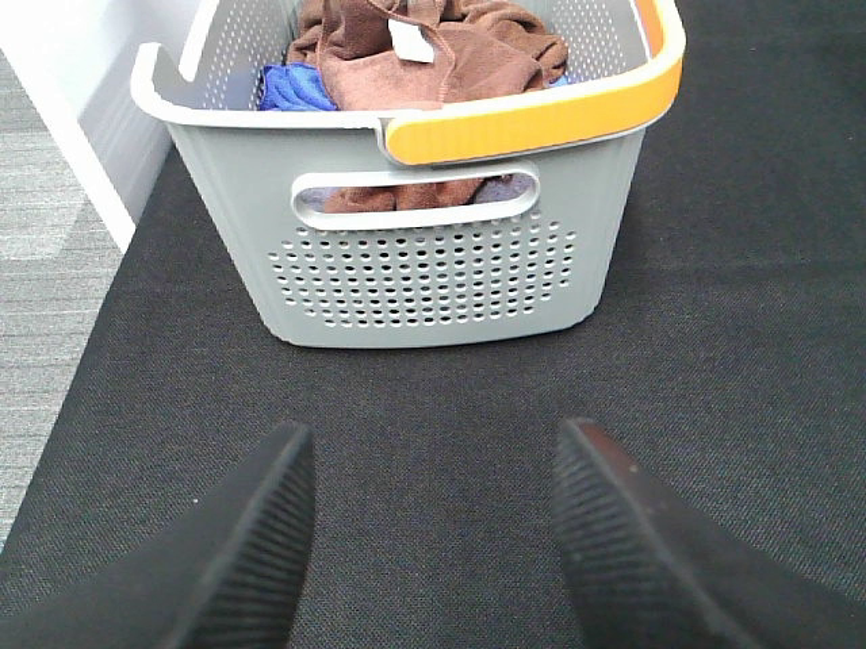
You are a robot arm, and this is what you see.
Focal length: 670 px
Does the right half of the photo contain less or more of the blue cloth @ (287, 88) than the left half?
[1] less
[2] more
1
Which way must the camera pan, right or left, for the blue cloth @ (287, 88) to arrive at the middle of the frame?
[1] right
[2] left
2
